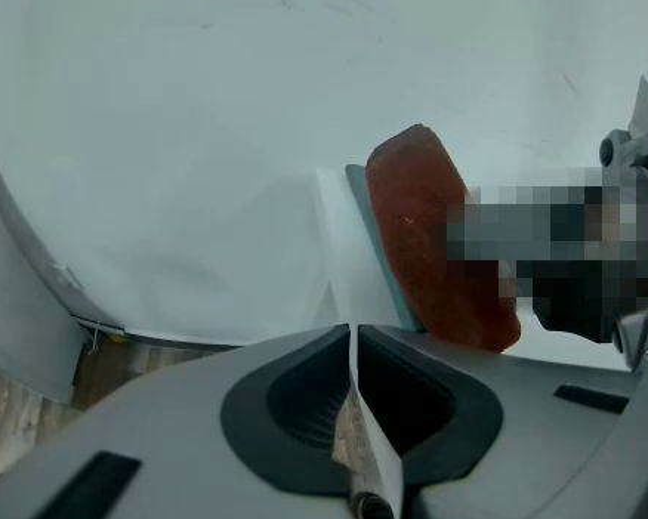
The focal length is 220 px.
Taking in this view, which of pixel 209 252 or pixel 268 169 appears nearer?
pixel 268 169

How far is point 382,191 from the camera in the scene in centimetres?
12.5

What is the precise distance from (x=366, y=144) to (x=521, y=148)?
336 millimetres

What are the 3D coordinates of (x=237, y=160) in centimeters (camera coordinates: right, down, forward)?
(-12.5, -13.5, 28.7)

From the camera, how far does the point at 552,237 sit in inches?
2.63

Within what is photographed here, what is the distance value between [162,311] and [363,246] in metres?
0.612

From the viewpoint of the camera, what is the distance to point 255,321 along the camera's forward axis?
0.623m

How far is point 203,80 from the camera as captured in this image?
20.4 centimetres

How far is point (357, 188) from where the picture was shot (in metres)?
0.249

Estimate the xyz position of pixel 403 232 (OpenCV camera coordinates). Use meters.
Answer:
(0.045, -0.015, 0.121)

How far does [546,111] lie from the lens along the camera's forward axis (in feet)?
0.797

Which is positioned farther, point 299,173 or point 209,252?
point 209,252

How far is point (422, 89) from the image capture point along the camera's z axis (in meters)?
0.229

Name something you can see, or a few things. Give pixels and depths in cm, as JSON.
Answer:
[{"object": "cloth", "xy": [434, 235], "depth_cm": 11.4}]

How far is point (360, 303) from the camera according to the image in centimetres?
16.1

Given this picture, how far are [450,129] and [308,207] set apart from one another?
0.263m

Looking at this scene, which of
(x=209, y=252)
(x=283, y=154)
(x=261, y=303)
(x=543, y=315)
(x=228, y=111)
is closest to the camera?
(x=543, y=315)

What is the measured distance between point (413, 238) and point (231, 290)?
18.48 inches
